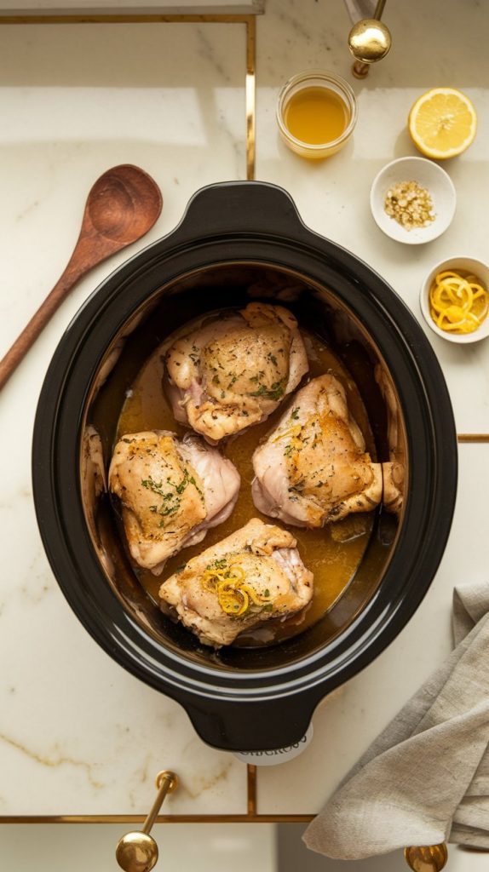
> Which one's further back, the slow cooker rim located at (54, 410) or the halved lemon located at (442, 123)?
the halved lemon
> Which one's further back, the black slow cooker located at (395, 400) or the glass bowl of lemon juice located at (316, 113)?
the glass bowl of lemon juice
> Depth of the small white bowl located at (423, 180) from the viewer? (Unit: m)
1.001 m
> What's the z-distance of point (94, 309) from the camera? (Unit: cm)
85.2 cm
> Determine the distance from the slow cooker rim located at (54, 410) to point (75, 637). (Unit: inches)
9.3 in
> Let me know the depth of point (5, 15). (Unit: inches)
39.7 in
